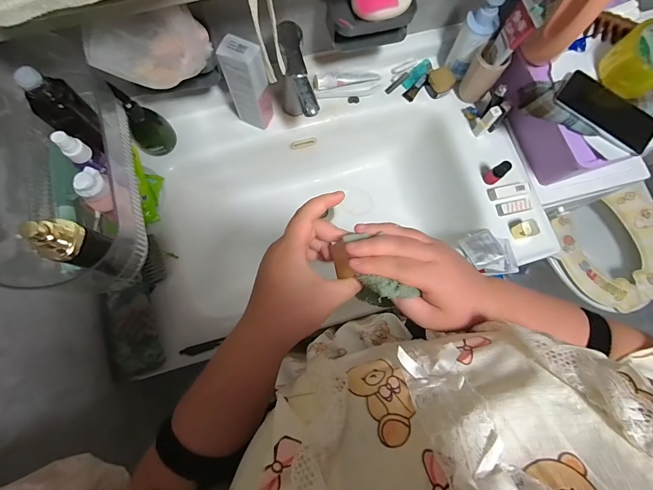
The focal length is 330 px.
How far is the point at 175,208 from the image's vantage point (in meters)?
0.71

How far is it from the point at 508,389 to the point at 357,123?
61.5 cm

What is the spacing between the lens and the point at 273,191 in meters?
0.84

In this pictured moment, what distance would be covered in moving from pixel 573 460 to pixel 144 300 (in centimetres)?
56.3

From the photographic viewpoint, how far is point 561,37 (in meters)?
0.52

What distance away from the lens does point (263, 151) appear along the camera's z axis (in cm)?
79.8

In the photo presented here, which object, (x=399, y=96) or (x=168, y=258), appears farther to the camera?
(x=399, y=96)

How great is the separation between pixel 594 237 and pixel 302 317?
4.356ft

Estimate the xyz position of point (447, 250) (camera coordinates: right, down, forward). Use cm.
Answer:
(10.5, 0.5, 29.0)

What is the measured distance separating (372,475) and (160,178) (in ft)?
1.98

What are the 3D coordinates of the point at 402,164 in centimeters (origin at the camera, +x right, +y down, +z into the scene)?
(17.4, -18.4, 76.4)

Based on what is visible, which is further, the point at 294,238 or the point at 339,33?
the point at 339,33

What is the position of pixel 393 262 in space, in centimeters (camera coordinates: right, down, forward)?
(5.3, 1.4, 26.7)

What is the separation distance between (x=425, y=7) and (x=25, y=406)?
874mm

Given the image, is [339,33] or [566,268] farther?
[566,268]

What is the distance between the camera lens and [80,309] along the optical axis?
1.579ft

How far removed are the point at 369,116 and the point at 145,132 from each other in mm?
430

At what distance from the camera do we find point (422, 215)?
0.75 metres

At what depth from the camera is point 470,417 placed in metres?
0.20

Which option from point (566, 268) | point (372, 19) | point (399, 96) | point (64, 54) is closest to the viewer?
point (64, 54)

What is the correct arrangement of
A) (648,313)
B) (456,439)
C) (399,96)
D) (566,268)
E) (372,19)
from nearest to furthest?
(456,439) → (372,19) → (399,96) → (566,268) → (648,313)

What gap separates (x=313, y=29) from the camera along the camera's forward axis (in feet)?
1.99

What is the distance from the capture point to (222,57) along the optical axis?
1.705 feet
